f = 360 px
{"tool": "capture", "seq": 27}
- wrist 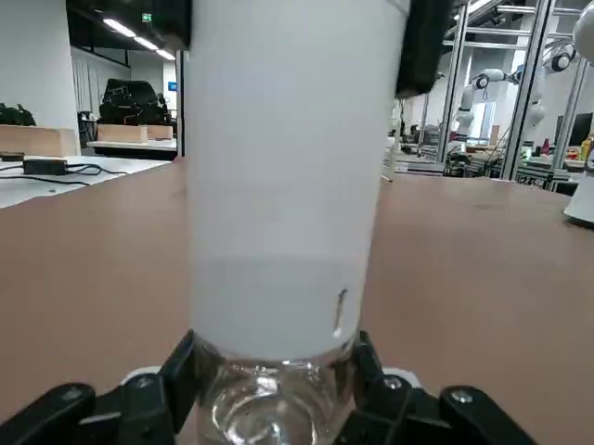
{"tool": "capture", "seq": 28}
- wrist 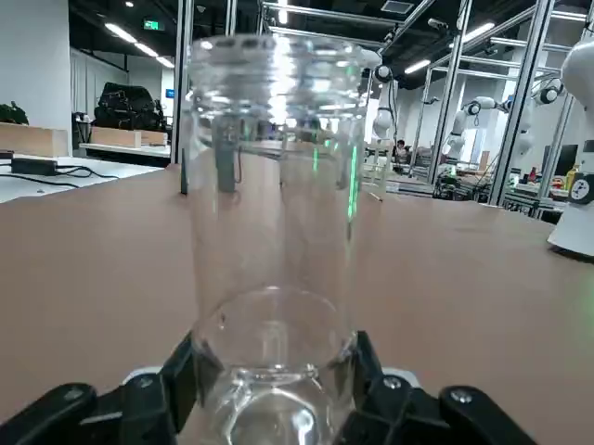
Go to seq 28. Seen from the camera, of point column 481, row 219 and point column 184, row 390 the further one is point column 481, row 219.
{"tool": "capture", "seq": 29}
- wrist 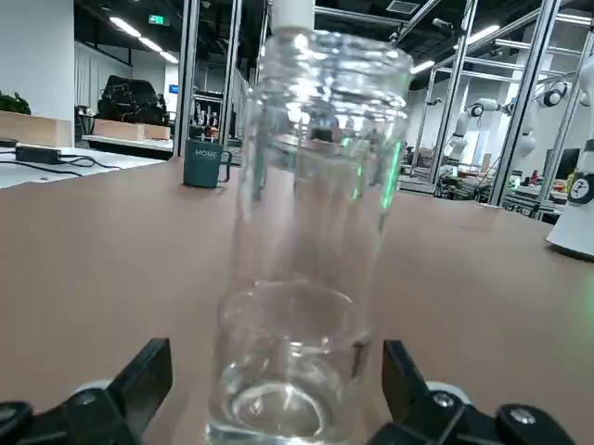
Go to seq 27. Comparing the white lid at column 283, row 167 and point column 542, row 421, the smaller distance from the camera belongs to the white lid at column 283, row 167.
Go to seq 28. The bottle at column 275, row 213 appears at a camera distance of 11.4 cm.
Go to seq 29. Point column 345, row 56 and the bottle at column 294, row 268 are 8.8 cm apart.
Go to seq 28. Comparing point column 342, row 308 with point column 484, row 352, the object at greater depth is point column 484, row 352.
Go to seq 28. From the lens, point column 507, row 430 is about 8.4 cm away.
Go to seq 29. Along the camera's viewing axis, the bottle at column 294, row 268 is 16.1 cm out.
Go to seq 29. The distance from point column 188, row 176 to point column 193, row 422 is 69.3 cm.
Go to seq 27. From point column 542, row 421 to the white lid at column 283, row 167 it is 19.5 cm.
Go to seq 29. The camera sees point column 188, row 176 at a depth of 79.6 cm.
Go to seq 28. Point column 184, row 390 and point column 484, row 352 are 24.8 cm apart.
